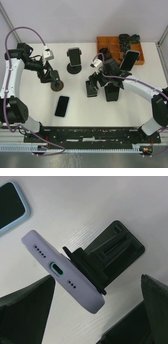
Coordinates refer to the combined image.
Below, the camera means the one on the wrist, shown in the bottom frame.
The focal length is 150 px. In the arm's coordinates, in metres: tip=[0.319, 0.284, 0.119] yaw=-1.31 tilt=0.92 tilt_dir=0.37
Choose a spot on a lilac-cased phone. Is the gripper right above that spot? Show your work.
Lilac-cased phone: pixel (63, 270)
Spot straight below the gripper: (97, 277)
Gap right in the image: about -0.013 m
Gap up in the image: about 0.010 m
Image right, in the arm's axes = (cos(yaw), sin(yaw)) = (cos(-1.31), sin(-1.31)) = (0.258, -0.966)
Image up, in the arm's axes = (-sin(yaw), cos(yaw)) = (0.966, 0.258)
Move = gap right * image right + gap up * image up = -0.013 * (0.258, -0.966) + 0.010 * (0.966, 0.258) = (0.006, 0.015) m
Target = tip + move = (0.319, 0.284) + (0.006, 0.015) = (0.325, 0.299) m
Length of the move = sqrt(0.006^2 + 0.015^2) = 0.016 m
Lined up (within 0.02 m)? 0.016 < 0.02, so yes
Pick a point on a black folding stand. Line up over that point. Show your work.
Black folding stand: pixel (116, 251)
Spot straight below the gripper: (97, 277)
Gap right in the image: about 0.017 m
Gap up in the image: about 0.031 m
Image right, in the arm's axes = (cos(yaw), sin(yaw)) = (cos(-1.31), sin(-1.31)) = (0.258, -0.966)
Image up, in the arm's axes = (-sin(yaw), cos(yaw)) = (0.966, 0.258)
Move = gap right * image right + gap up * image up = 0.017 * (0.258, -0.966) + 0.031 * (0.966, 0.258) = (0.034, -0.008) m
Target = tip + move = (0.319, 0.284) + (0.034, -0.008) = (0.353, 0.276) m
Length of the move = sqrt(0.034^2 + (-0.008)^2) = 0.035 m
Lined up before the move (within 0.02 m)? 0.035 >= 0.02, so no
